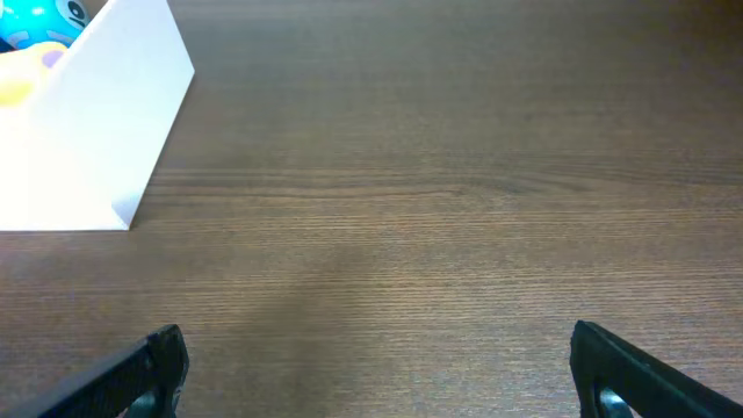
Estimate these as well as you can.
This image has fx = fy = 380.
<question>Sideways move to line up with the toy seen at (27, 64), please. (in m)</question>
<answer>left 0.199 m</answer>
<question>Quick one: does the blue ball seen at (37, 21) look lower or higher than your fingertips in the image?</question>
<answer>higher</answer>
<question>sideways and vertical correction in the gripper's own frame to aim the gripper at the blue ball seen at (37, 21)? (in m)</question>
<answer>left 0.246 m; up 0.082 m</answer>
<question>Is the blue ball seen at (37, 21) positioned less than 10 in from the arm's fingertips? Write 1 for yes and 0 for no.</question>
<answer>0</answer>
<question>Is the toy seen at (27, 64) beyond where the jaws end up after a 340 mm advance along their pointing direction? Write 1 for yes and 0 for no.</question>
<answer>0</answer>
